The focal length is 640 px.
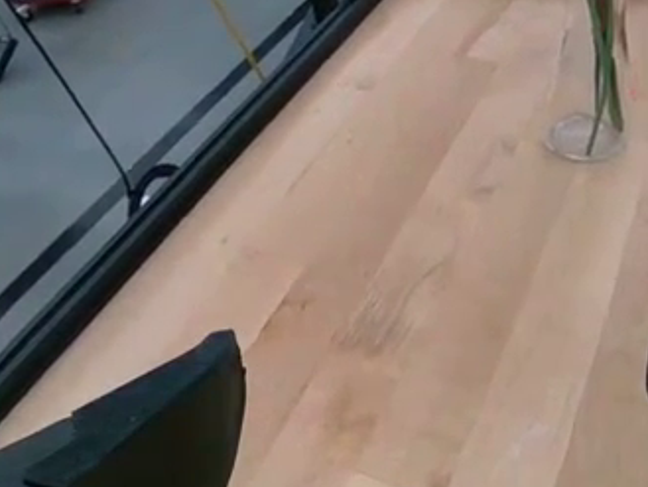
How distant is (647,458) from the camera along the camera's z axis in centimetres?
29.2

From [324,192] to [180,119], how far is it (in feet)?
6.503

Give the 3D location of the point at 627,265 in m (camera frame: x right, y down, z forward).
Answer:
(0.187, 0.013, 0.375)

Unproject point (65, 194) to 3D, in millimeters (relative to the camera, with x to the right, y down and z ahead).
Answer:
(-825, -157, 2153)

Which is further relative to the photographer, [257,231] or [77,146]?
[77,146]

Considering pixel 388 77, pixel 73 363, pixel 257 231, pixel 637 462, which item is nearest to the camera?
pixel 637 462

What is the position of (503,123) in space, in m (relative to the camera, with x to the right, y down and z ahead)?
(0.143, -0.095, 0.497)

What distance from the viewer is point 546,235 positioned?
0.404 meters

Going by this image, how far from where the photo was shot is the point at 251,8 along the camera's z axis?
2.922m

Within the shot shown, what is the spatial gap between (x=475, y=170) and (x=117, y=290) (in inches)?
10.50

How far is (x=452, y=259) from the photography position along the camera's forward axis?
1.338 feet

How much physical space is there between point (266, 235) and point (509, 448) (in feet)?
0.743

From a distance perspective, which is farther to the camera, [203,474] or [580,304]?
[580,304]

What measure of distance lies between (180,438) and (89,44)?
10.306 ft

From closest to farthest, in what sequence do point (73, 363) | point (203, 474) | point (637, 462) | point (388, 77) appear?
point (203, 474)
point (637, 462)
point (73, 363)
point (388, 77)

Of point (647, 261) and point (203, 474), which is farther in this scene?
point (647, 261)

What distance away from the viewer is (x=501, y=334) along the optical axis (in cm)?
36.1

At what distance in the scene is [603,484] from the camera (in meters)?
0.289

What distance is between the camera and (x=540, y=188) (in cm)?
43.6

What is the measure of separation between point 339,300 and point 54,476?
13.48 inches

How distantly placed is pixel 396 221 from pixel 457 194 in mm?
49

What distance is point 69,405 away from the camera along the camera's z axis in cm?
39.1

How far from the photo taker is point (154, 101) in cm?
247.3
